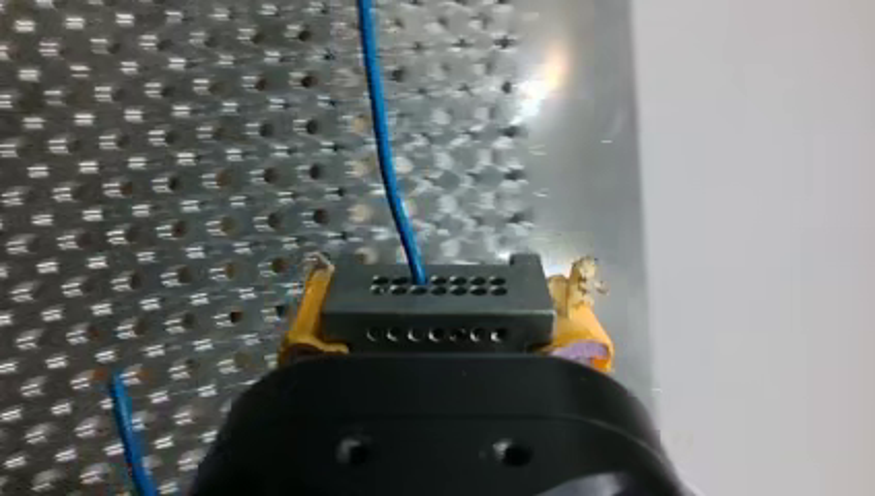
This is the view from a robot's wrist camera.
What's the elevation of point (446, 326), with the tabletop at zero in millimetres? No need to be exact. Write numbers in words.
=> one hundred seventy-one millimetres
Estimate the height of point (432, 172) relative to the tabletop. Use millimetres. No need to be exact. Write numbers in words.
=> zero millimetres
